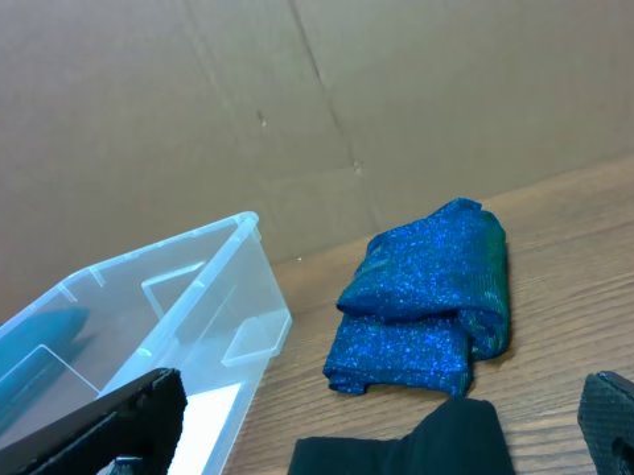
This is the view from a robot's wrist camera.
Query: How far does the hand need to go straight ahead to be even with the container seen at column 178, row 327?
Result: 183 millimeters
Query: After a 200 millimeters push forward along its pointing axis, is the end effector still shy of the black garment seen at column 455, row 443? Yes or no?
Result: No
Query: wrist view, how much up or down to line the jaws with the black garment seen at column 455, row 443?
Result: Down by 164 millimeters
Query: how much do we shift the wrist sideways to center the fingers on the black garment seen at column 455, row 443
Result: Right by 46 millimeters
Query: Lateral offset direction of the container relative to the TCP: left or right?
Result: Left
